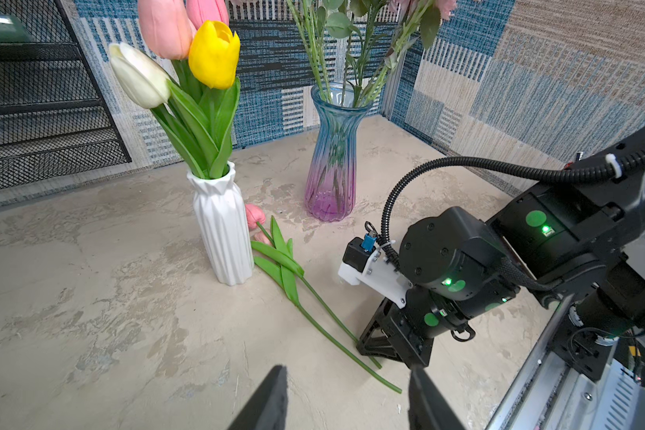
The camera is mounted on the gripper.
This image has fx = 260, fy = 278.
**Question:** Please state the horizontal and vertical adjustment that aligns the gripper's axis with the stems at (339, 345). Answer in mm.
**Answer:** Left 15mm, then down 215mm

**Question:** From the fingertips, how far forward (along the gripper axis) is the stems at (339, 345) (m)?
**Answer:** 0.199m

